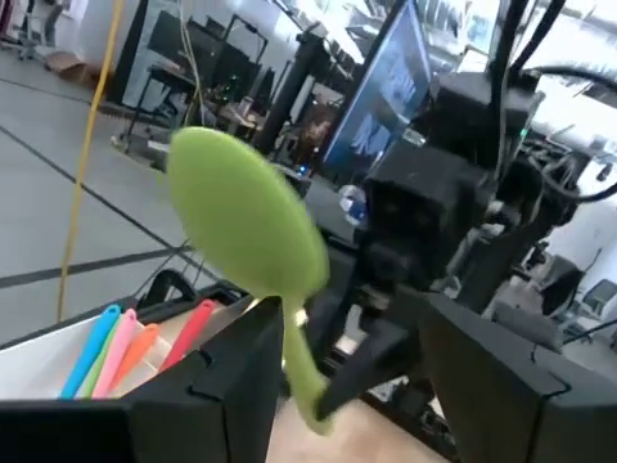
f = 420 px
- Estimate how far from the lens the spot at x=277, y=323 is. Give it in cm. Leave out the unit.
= 9.0
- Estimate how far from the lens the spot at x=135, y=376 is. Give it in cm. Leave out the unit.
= 40.2
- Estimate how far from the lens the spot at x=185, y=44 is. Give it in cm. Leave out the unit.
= 447.0
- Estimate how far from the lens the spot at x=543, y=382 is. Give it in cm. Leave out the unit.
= 6.1
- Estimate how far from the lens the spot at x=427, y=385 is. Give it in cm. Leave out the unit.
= 65.4
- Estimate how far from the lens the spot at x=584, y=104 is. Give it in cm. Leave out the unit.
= 395.0
